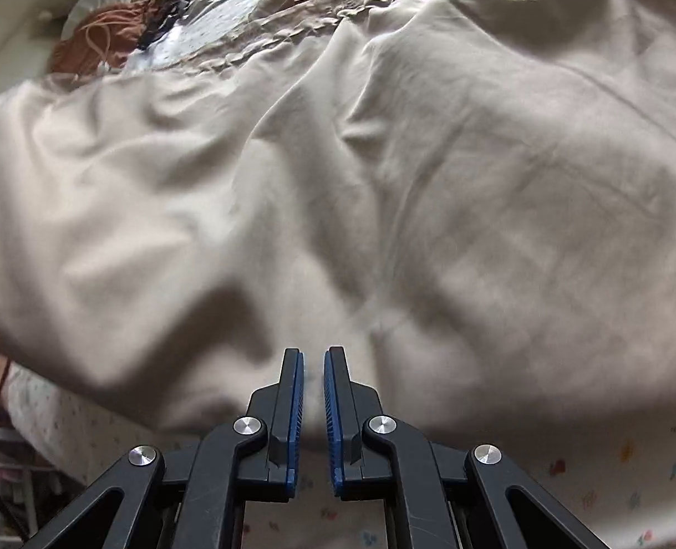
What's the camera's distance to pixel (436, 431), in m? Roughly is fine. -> 0.11
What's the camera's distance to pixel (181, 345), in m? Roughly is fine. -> 0.14
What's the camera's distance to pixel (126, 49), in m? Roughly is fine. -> 0.59
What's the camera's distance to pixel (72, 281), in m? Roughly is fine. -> 0.14
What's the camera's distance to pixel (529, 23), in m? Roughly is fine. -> 0.13
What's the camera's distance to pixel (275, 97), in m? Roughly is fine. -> 0.22
